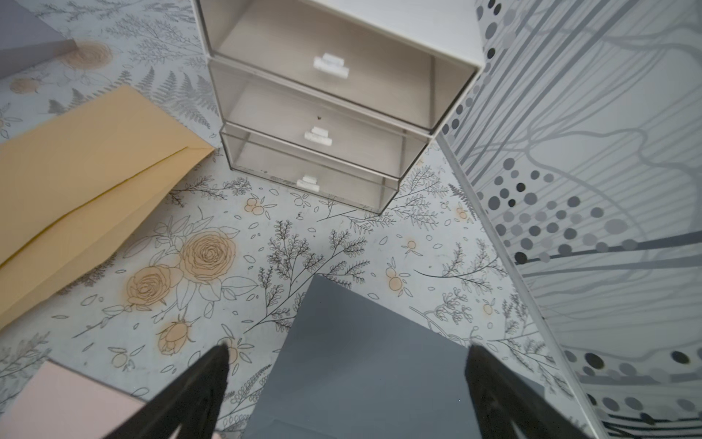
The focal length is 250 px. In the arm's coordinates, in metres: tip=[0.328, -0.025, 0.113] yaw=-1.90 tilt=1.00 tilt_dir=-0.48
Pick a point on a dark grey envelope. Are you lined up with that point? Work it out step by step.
Dark grey envelope: at (365, 391)
Going straight down, the gripper lands at: (318, 365)
Error right in the picture ≈ 0.036 m
Error up in the picture ≈ -0.015 m
Picture right, in the arm's axes = (cos(yaw), sin(yaw)) = (cos(-1.90), sin(-1.90)) = (-0.323, -0.946)
Picture up, in the arm's axes = (-sin(yaw), cos(yaw)) = (0.946, -0.323)
Move = error right × picture right + error up × picture up = 0.036 × (-0.323, -0.946) + (-0.015) × (0.946, -0.323) = (-0.026, -0.029) m
Goal = tip + move = (0.328, -0.025) + (-0.026, -0.029) = (0.302, -0.054) m
Length of the move = √((-0.026)² + (-0.029)²) = 0.039 m
Lined up (within 0.02 m)? 0.039 ≥ 0.02, so no
